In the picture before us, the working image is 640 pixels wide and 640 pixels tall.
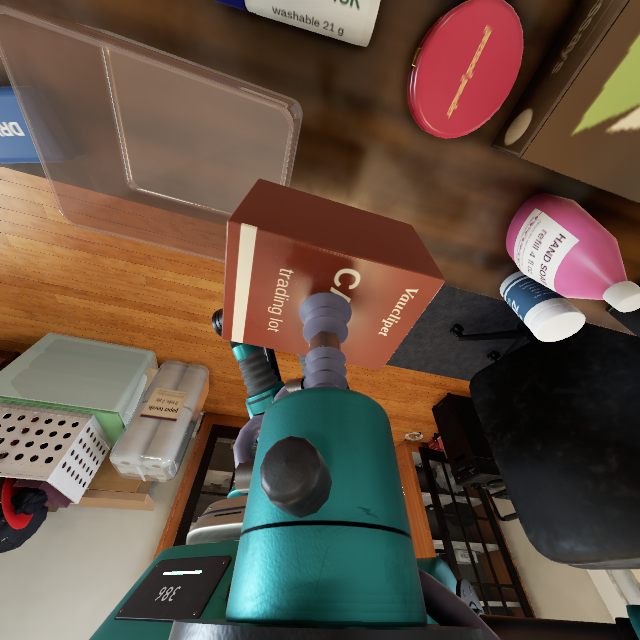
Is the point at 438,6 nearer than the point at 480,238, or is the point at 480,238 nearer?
the point at 438,6

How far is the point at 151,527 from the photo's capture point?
4.797 ft

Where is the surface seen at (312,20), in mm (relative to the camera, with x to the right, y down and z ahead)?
(-5, -185, 162)

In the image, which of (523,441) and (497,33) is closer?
(497,33)

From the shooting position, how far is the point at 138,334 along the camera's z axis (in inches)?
56.04

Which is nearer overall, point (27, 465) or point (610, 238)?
point (610, 238)

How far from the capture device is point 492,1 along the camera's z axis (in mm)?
158

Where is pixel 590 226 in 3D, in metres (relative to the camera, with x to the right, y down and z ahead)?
(0.209, -0.072, 0.202)

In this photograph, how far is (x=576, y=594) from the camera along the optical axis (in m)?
1.488

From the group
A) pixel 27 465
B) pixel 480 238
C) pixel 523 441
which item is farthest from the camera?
pixel 27 465

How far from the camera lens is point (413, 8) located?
175mm

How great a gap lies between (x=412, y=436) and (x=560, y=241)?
232.3 cm

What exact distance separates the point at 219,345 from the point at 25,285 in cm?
89.7

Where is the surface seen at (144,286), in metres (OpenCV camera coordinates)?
(-0.813, -0.155, 1.209)

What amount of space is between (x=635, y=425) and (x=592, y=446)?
96 millimetres

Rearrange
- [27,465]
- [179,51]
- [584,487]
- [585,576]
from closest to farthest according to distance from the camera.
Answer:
1. [179,51]
2. [584,487]
3. [27,465]
4. [585,576]

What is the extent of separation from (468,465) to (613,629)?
1.572m

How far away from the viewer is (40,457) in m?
1.039

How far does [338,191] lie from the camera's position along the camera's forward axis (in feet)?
0.826

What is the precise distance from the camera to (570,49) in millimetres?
169

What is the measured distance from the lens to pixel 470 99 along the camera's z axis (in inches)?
7.42

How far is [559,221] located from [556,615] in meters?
2.575

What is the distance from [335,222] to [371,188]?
0.508 feet
